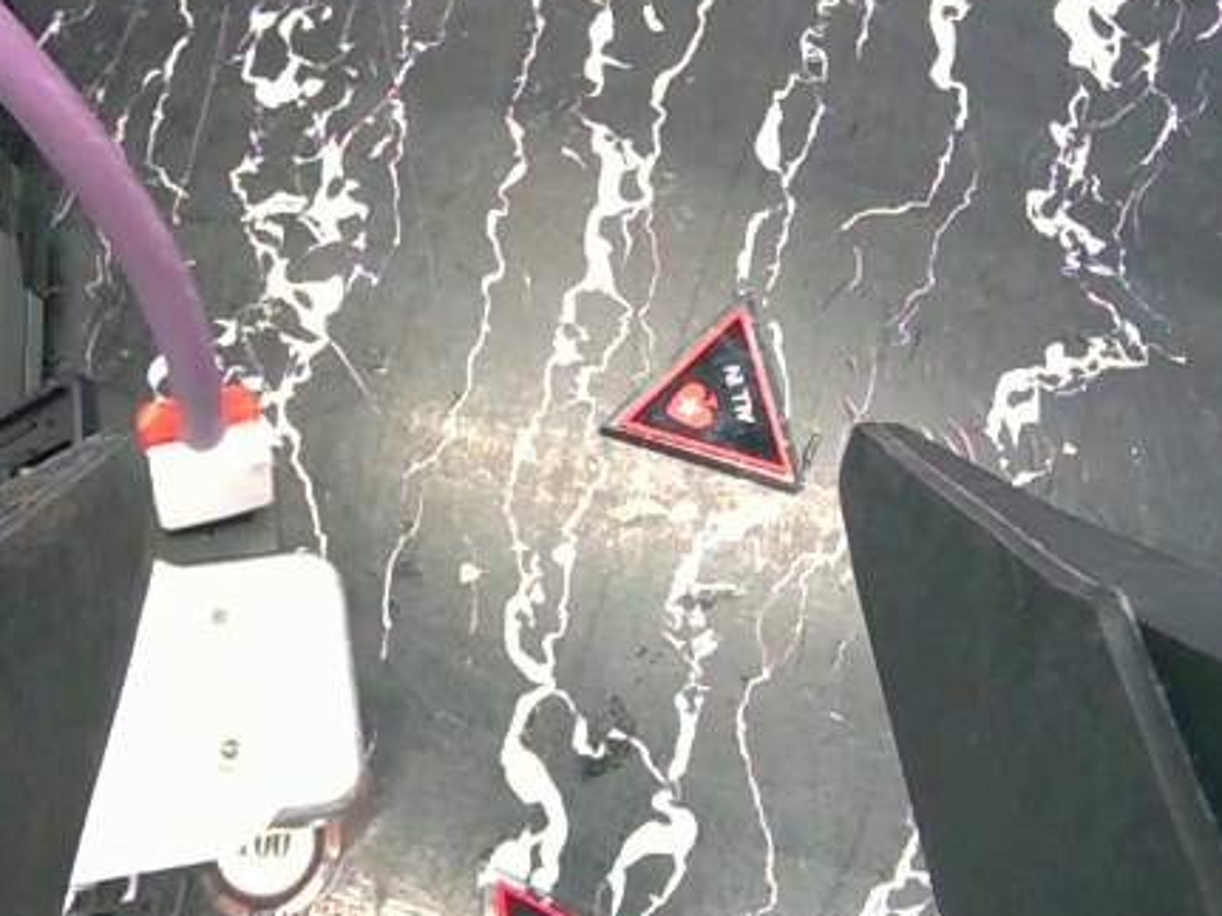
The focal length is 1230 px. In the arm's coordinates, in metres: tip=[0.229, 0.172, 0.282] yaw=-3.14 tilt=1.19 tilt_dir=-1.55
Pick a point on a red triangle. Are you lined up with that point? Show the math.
Red triangle: pixel (701, 418)
Spot straight below the gripper: (534, 601)
Offset right in the image ≈ 0.057 m
Offset up in the image ≈ 0.059 m
Image right, in the arm's axes = (cos(yaw), sin(yaw)) = (cos(-3.14), sin(-3.14)) = (-1.000, -0.002)
Image up, in the arm's axes = (-sin(yaw), cos(yaw)) = (0.002, -1.000)
Move = offset right * image right + offset up * image up = 0.057 * (-1.000, -0.002) + 0.059 * (0.002, -1.000) = (-0.057, -0.059) m
Target = tip + move = (0.229, 0.172) + (-0.057, -0.059) = (0.172, 0.113) m
Length of the move = sqrt((-0.057)^2 + (-0.059)^2) = 0.082 m
Lined up (within 0.02 m)? 0.082 >= 0.02, so no
